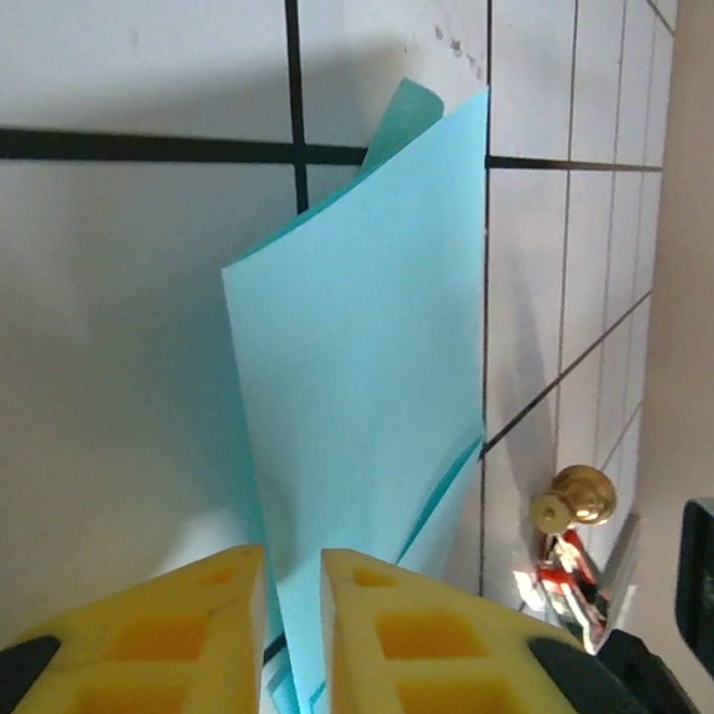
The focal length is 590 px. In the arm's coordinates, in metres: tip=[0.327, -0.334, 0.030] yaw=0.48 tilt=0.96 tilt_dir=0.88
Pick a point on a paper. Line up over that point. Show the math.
Paper: pixel (355, 306)
Spot straight below the gripper: (206, 544)
Offset right in the picture ≈ 0.040 m
Offset up in the picture ≈ 0.041 m
Picture right, in the arm's axes = (cos(yaw), sin(yaw)) = (cos(0.48), sin(0.48)) = (0.887, 0.462)
Picture up, in the arm's axes = (-sin(yaw), cos(yaw)) = (-0.462, 0.887)
Move = offset right × picture right + offset up × picture up = 0.040 × (0.887, 0.462) + 0.041 × (-0.462, 0.887) = (0.017, 0.055) m
Goal = tip + move = (0.327, -0.334) + (0.017, 0.055) = (0.344, -0.279) m
Length of the move = √(0.017² + 0.055²) = 0.058 m
Lined up to begin with (within 0.02 m)? 0.058 ≥ 0.02, so no
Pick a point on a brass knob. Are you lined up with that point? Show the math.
Brass knob: pixel (580, 498)
Spot straight below the gripper: (206, 544)
Offset right in the picture ≈ 0.225 m
Offset up in the picture ≈ -0.055 m, after correcting for the viewing angle (in raw pixels, the point is above the landing spot)
Picture right, in the arm's axes = (cos(yaw), sin(yaw)) = (cos(0.48), sin(0.48)) = (0.887, 0.462)
Picture up, in the arm's axes = (-sin(yaw), cos(yaw)) = (-0.462, 0.887)
Move = offset right × picture right + offset up × picture up = 0.225 × (0.887, 0.462) + (-0.055) × (-0.462, 0.887) = (0.225, 0.055) m
Goal = tip + move = (0.327, -0.334) + (0.225, 0.055) = (0.552, -0.279) m
Length of the move = √(0.225² + 0.055²) = 0.232 m
Lined up (within 0.02 m)? 0.232 ≥ 0.02, so no
